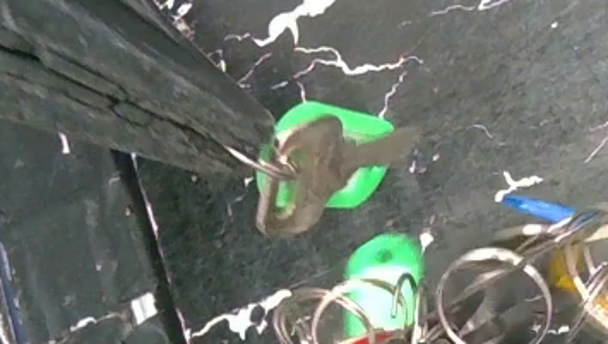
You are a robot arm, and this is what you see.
Report the point-to-point distance between the surface at <488, 284> and the surface at <447, 255>. I need it in millimeters. Digits only. -> 23
I'm wondering how far the surface at <120, 211> is from the surface at <268, 279>. I need it in millimeters. Digits only. -> 71
The surface at <447, 255> nearer to the lens than the surface at <93, 134>? Yes or no? -> No
What distance is the surface at <268, 279> from the camera at? I need it in millimeters. Digits only. -> 268
quick check: the surface at <120, 211> or the surface at <429, 183> closer to cam? -> surface at <429, 183>
Taking depth into account, what's the distance between the surface at <429, 183> and the surface at <336, 250>? I need it in millimeters. Digits only. -> 40
Where along the depth axis is the surface at <488, 284>, counting from the camera? I need it in millimeters. Digits only. -> 220
